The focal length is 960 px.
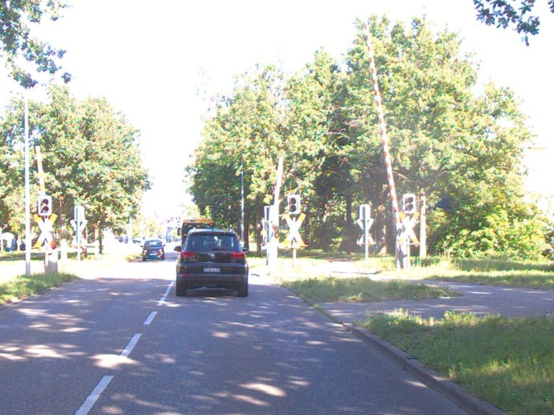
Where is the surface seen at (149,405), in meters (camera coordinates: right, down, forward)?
(-1.16, 1.72, 8.64)

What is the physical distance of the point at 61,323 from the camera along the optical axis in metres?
17.3

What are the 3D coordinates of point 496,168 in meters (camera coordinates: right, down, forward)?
(13.13, -2.19, 57.53)

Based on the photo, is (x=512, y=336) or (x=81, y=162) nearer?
(x=512, y=336)

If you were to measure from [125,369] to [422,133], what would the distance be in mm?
39346

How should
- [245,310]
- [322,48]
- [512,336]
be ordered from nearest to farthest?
[512,336] → [245,310] → [322,48]

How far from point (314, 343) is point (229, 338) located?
4.43 ft

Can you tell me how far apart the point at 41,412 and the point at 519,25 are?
7.55 meters

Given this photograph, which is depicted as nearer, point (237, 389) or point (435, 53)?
point (237, 389)

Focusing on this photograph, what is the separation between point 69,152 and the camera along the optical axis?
5208 centimetres

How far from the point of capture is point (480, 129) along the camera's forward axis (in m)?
48.2

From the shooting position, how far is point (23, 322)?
1789 cm

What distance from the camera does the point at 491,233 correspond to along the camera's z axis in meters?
54.9

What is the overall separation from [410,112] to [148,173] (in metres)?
15.5

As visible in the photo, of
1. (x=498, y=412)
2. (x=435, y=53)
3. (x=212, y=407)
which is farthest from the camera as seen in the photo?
(x=435, y=53)

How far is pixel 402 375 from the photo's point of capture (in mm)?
10823

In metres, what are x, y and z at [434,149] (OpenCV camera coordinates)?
(8.43, -2.94, 51.72)

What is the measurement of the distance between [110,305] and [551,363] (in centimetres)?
1315

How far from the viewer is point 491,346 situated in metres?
11.8

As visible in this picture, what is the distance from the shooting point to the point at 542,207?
186 ft

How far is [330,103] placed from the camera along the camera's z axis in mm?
55697

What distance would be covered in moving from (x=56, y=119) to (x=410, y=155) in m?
19.3

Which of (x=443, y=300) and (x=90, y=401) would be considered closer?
(x=90, y=401)
